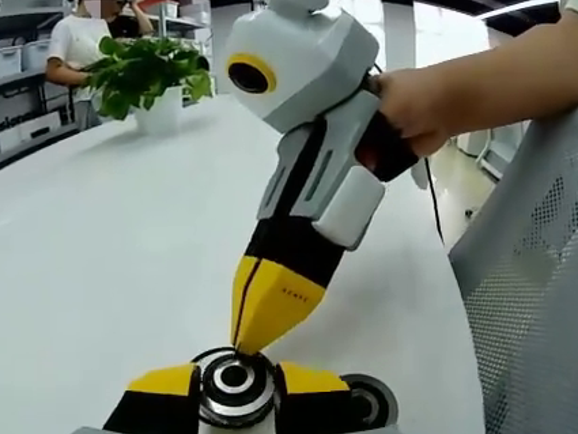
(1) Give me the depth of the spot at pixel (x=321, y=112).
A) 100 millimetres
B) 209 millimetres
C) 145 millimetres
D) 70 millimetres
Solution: C
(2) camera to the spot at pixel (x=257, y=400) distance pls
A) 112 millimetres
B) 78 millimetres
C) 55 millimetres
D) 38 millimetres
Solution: A
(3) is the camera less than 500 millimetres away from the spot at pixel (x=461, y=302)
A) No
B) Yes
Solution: B
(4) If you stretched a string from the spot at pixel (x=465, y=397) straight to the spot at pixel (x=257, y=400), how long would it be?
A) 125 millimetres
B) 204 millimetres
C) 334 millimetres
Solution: A
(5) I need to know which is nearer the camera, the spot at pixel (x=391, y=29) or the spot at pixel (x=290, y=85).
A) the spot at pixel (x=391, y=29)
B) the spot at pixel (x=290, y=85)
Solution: B
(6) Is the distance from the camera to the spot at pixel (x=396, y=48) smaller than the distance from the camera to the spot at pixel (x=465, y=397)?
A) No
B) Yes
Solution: A
